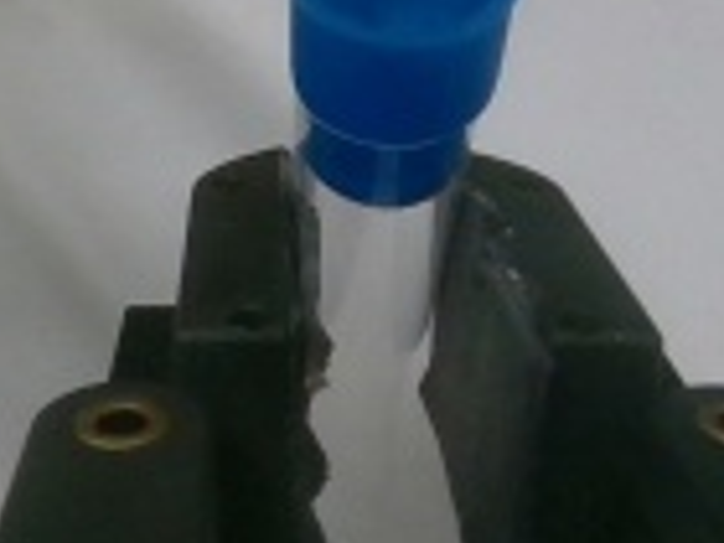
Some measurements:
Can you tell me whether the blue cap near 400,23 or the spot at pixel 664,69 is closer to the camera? the blue cap near 400,23
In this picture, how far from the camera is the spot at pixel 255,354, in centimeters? 7.3cm
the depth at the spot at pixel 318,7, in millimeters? 64mm
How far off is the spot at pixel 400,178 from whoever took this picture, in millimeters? 72mm
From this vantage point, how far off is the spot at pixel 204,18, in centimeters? 30.2cm
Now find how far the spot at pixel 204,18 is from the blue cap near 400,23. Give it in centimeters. 24.6cm
